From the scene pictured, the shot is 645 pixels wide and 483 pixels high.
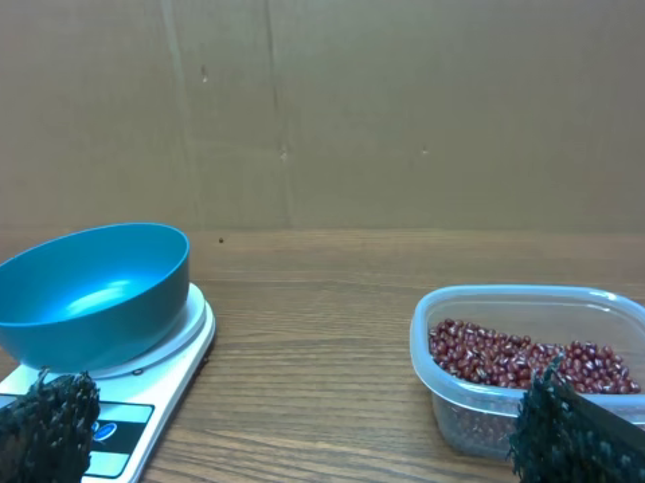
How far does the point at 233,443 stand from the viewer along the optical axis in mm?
311

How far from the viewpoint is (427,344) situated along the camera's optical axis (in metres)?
0.307

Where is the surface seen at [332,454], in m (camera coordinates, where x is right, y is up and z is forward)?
(0.007, -0.146, 0.299)

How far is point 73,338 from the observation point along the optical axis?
295 millimetres

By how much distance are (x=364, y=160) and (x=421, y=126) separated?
0.278ft

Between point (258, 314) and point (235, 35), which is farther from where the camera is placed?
point (235, 35)

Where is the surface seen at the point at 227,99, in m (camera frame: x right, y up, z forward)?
(-0.129, 0.193, 0.589)

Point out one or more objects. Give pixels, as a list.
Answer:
- clear tub (477, 419)

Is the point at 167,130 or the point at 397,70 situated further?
the point at 167,130

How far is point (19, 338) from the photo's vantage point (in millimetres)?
288

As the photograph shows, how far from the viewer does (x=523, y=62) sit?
50.9cm

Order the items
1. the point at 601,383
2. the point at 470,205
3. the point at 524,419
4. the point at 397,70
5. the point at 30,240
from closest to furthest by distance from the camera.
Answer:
the point at 524,419, the point at 601,383, the point at 397,70, the point at 470,205, the point at 30,240

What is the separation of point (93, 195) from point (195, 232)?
0.612 feet

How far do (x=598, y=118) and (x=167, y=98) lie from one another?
553 mm

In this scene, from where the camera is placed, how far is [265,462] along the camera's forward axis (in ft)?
0.972

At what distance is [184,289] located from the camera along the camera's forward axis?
1.209 ft

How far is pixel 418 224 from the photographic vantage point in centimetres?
61.9

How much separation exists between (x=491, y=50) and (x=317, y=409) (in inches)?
17.39
